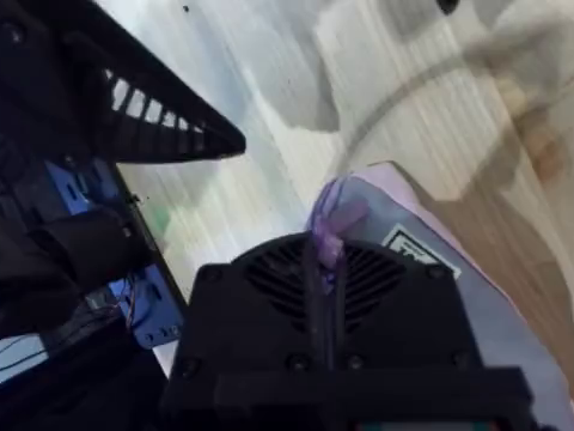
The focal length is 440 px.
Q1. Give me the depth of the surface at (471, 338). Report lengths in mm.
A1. Depth: 137 millimetres.

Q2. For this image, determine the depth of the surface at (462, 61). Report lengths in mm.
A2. I'd say 223 millimetres.

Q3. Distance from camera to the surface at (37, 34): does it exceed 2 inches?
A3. yes

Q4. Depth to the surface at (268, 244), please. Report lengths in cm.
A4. 18.6 centimetres from the camera.

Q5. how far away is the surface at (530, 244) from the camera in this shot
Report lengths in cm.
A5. I'd say 23.0 centimetres.

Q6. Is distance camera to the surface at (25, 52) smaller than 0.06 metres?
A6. no

